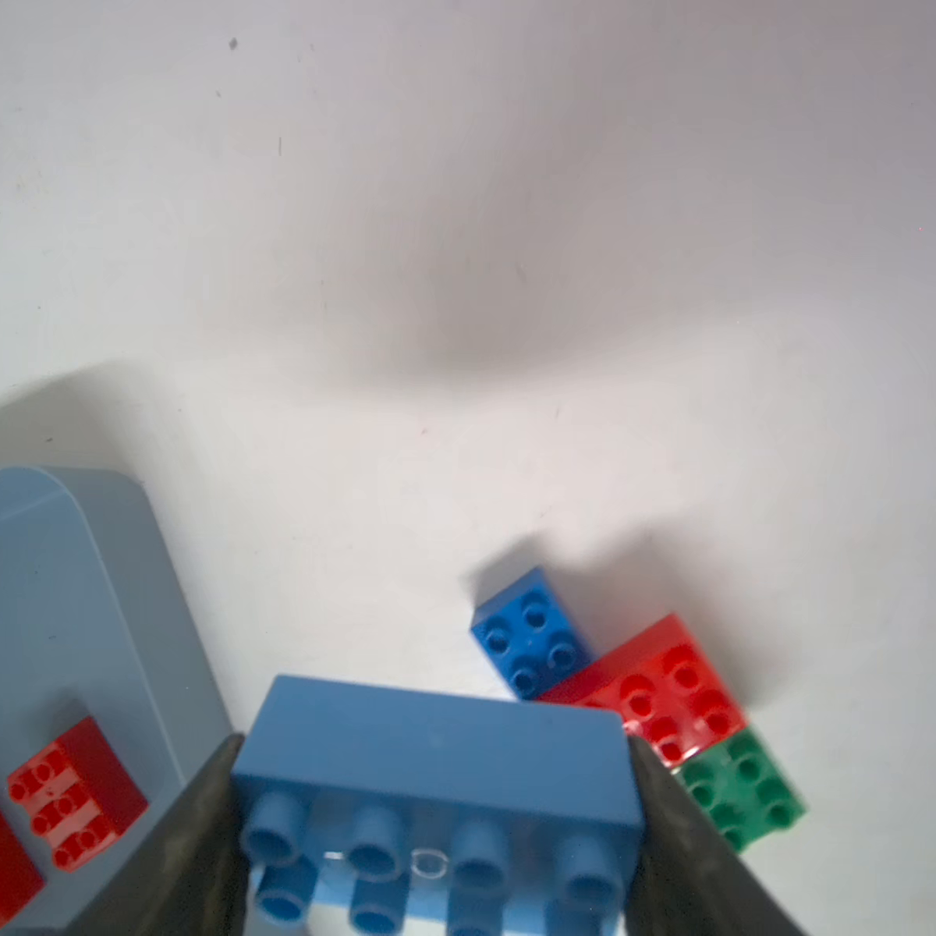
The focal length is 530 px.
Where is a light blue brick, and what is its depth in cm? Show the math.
Position in the image: (440, 753)
Endpoints: (237, 796), (641, 840)
Span in pixels = √((641 - 237)² + (840 - 796)²) = 406 px
Real span ≈ 6.0 cm
Distance from the camera = focal length × real span / span in pixels = 530 × 6.0 / 406 = 7.8 cm
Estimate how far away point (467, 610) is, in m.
0.210
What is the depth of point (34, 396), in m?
0.231
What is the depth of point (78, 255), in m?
0.221
